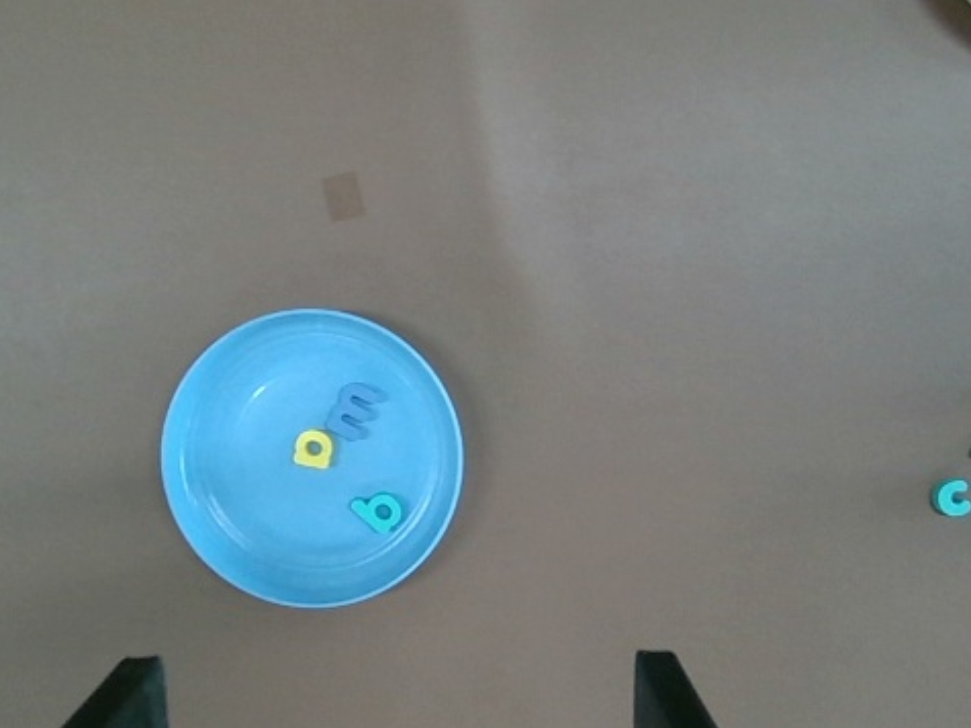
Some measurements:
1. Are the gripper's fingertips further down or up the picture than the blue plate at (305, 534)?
Down
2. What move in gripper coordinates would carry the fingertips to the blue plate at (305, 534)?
Left: 9.2 centimetres / down: 8.5 centimetres / forward: 37.3 centimetres
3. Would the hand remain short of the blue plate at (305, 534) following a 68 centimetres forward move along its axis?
No
